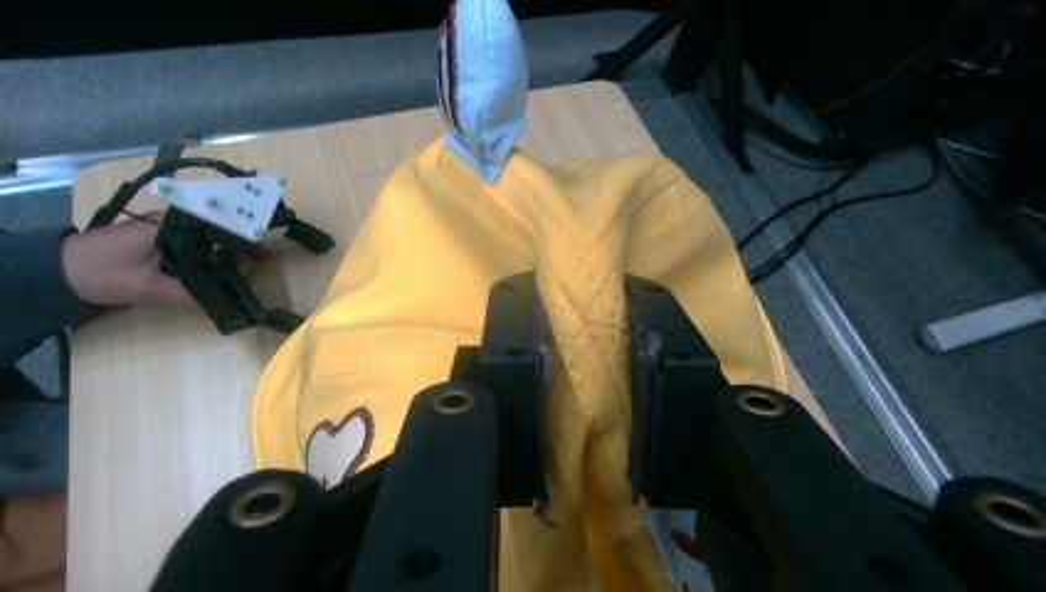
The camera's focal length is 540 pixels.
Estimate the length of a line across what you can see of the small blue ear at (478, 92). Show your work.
Physical size ≈ 2.0 cm
Opposite edges: (440, 92), (526, 92)
Size in the image = 526 − 440 = 86 px
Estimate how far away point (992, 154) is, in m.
1.640
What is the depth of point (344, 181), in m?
0.549
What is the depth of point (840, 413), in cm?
116.9
